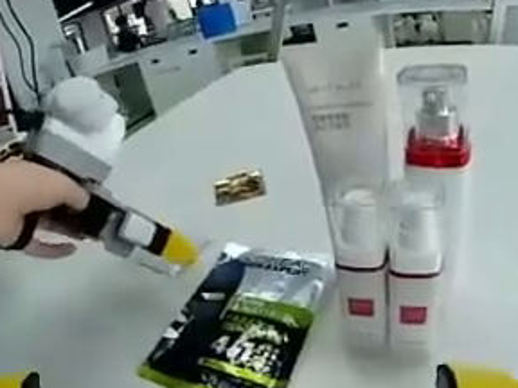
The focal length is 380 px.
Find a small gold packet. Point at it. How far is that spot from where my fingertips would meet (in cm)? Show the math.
Where the fingertips would meet: at (268, 360), depth: about 12.8 cm
Small gold packet: at (238, 187), depth: about 49.2 cm
Forward = object depth - fingertip depth = 49.2 - 12.8 = 36.4 cm
Right of the fingertips: about -1.0 cm
Down from the fingertips: about -8.0 cm
Distance = sqrt(forward^2 + right^2 + down^2) = sqrt(36.4^2 + (-1.0)^2 + (-8.0)^2) = 37.3 cm
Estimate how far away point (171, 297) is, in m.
0.341
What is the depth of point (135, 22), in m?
4.402
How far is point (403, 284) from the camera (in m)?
0.180
